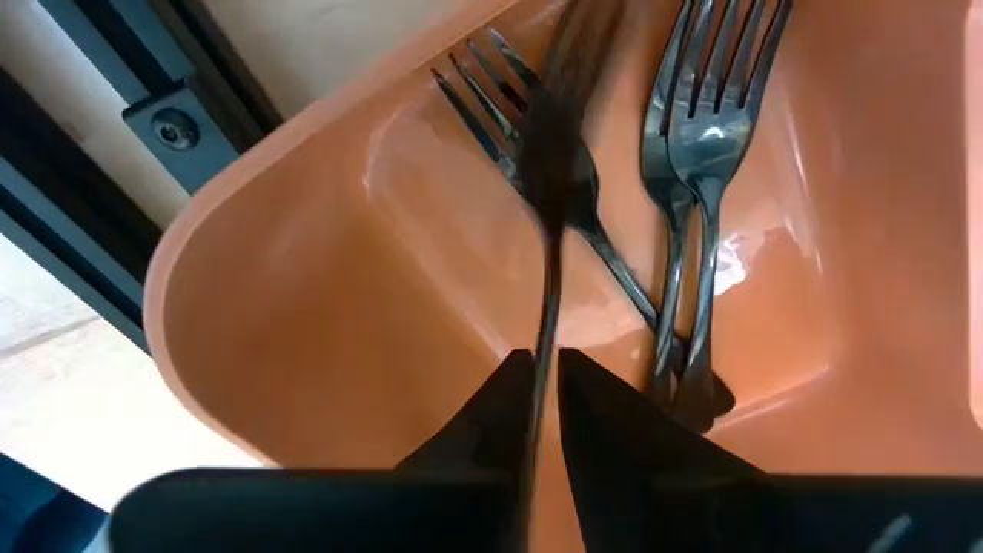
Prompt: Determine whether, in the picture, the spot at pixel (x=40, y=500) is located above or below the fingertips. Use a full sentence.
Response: The spot at pixel (x=40, y=500) appears below the fingertips in the picture.

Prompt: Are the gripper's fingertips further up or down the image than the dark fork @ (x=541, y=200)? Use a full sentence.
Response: In the image, the gripper's fingertips appear further down.

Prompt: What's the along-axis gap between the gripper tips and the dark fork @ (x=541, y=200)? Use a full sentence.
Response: Along where the gripper points, the separation between its tips and the dark fork @ (x=541, y=200) is 5.5 cm.

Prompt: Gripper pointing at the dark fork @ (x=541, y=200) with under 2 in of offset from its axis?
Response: yep

